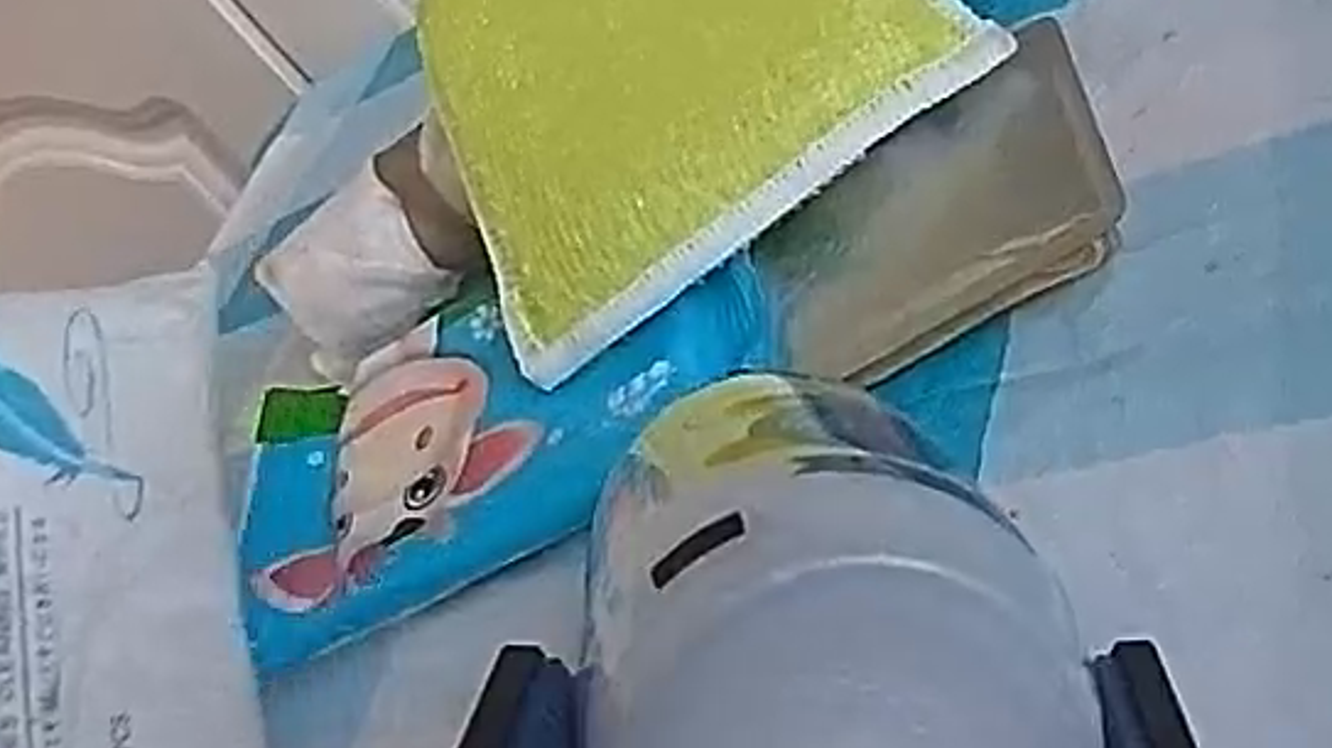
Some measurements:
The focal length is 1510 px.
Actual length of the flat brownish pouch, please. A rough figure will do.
57 millimeters.
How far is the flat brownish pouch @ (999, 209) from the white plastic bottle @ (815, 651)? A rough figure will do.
127 millimeters.
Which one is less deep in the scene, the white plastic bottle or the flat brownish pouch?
The white plastic bottle.
